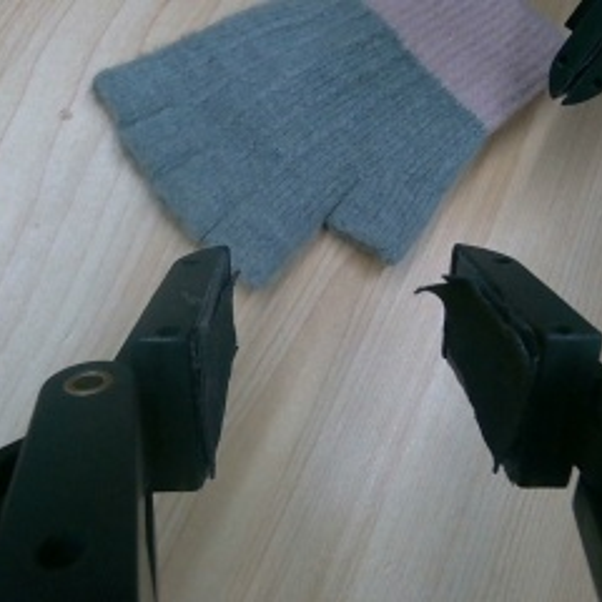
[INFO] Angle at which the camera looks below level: 73 degrees
